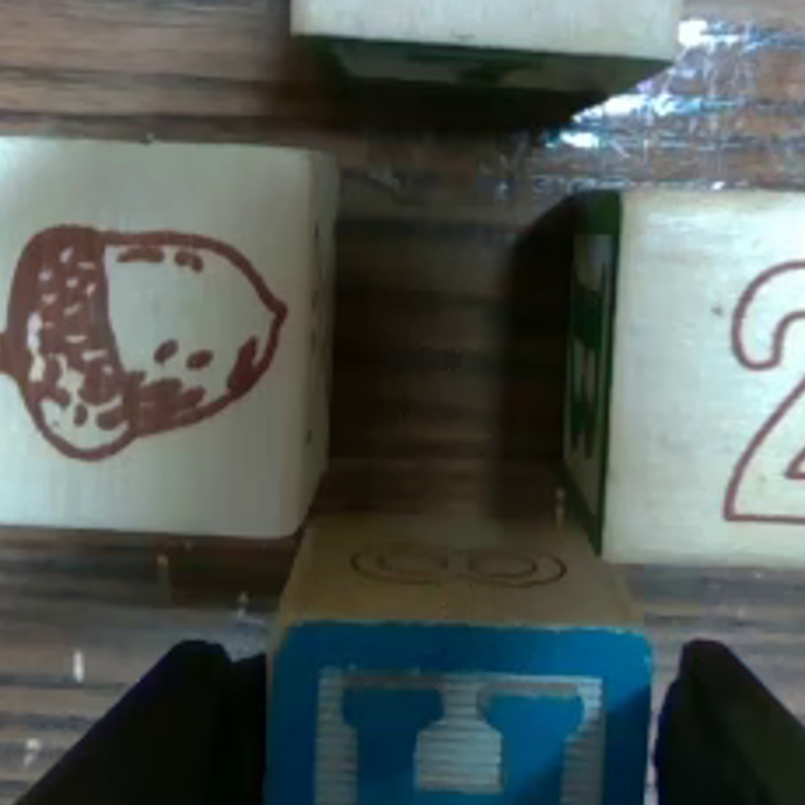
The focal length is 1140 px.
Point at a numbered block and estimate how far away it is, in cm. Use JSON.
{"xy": [789, 320], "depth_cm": 8.5}
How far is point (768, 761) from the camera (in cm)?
7.0
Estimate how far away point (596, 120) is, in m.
0.114
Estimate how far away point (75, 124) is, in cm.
11.4
